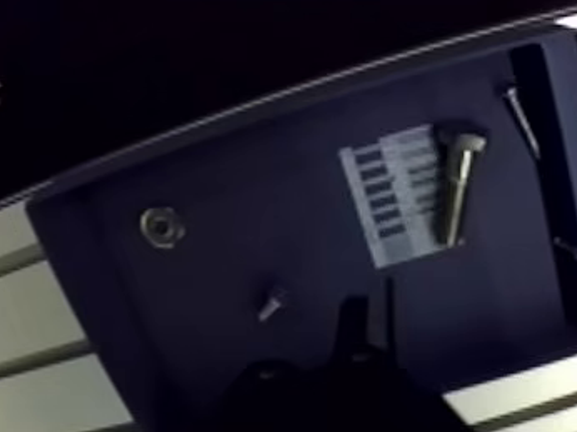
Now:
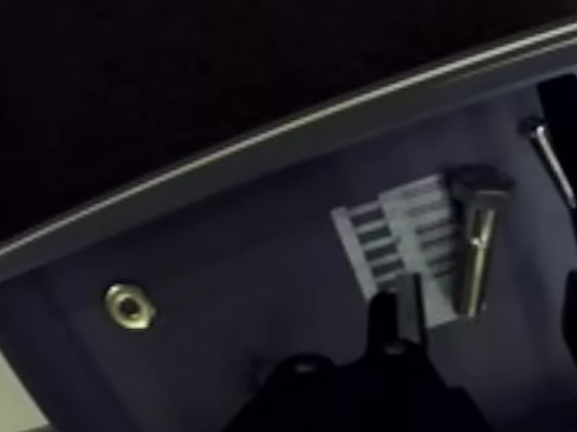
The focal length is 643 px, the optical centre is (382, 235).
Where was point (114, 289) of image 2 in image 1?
[149, 212]
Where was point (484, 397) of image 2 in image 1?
[460, 326]
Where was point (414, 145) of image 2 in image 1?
[410, 100]
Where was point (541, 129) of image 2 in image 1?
[512, 91]
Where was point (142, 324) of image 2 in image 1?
[171, 244]
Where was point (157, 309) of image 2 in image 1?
[186, 229]
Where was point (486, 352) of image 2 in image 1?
[462, 283]
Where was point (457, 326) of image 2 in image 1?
[438, 256]
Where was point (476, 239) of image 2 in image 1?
[456, 178]
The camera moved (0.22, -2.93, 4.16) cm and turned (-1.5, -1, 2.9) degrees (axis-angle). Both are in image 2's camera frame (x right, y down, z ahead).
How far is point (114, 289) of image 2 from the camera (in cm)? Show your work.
Match in image 1: (149, 212)
Lens distortion: too large to triangulate
Estimated depth ≈ 19.9 cm
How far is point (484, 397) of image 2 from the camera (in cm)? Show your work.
Match in image 1: (460, 326)
Lens distortion: too large to triangulate
Estimated depth ≈ 22.5 cm
